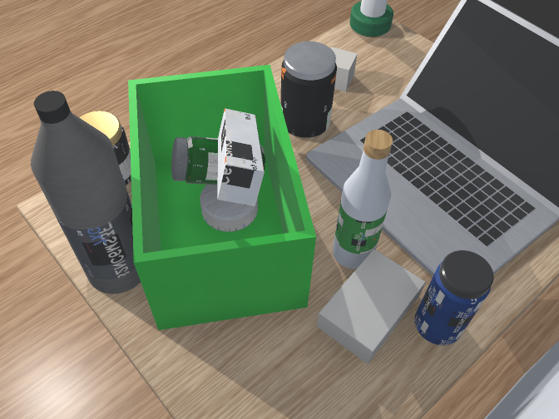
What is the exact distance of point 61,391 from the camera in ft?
4.66

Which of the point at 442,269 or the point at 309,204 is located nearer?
the point at 442,269

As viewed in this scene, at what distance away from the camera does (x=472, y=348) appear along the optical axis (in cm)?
72.2

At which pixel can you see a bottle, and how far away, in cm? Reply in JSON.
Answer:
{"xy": [363, 203], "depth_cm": 67.4}

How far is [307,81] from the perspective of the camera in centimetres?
84.3

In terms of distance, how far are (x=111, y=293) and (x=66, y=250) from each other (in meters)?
0.11

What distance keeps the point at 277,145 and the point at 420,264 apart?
0.26 m

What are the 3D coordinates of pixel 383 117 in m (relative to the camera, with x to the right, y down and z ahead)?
(0.178, -0.157, 0.957)

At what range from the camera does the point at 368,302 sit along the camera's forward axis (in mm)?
713

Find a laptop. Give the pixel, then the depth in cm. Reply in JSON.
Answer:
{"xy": [490, 137], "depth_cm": 89.2}

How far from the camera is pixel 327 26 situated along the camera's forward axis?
237.4cm

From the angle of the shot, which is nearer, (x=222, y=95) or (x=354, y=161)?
(x=222, y=95)

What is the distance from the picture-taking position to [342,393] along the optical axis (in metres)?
0.68

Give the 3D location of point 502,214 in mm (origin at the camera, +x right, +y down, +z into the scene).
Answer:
(331, 8, 836)

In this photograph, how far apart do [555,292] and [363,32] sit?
1006 millimetres

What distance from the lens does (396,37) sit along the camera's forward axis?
111.1cm

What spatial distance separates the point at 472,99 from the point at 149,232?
560 mm

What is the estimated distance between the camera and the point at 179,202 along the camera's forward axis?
2.793ft

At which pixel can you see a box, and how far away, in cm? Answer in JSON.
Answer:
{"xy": [370, 305], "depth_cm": 71.0}
